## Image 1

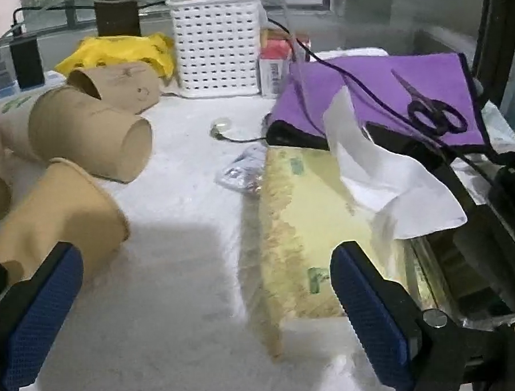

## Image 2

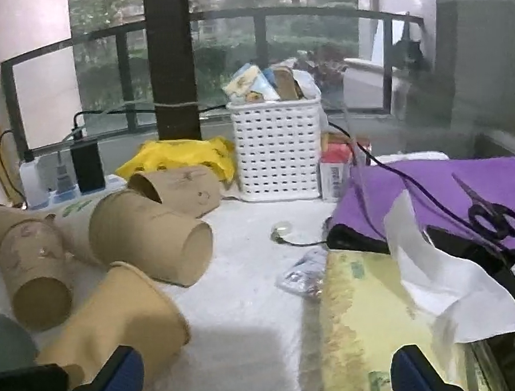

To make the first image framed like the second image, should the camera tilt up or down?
Up.

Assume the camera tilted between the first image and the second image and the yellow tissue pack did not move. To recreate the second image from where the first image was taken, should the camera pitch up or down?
Up.

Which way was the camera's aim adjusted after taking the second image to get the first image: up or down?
Down.

